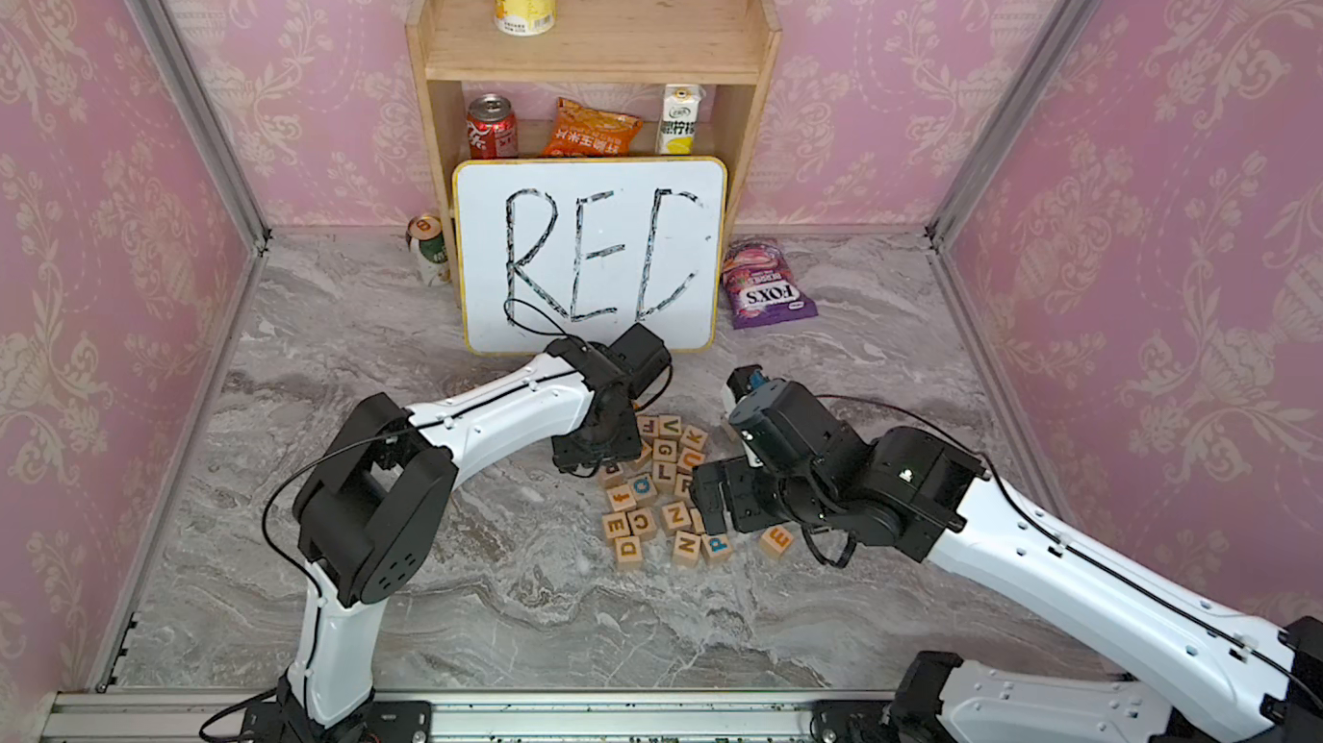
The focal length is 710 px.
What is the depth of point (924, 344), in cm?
108.7
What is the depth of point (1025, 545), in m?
0.462
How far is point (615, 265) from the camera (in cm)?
95.5
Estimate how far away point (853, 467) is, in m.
0.556
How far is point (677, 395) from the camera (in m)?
1.025
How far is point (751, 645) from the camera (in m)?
0.816
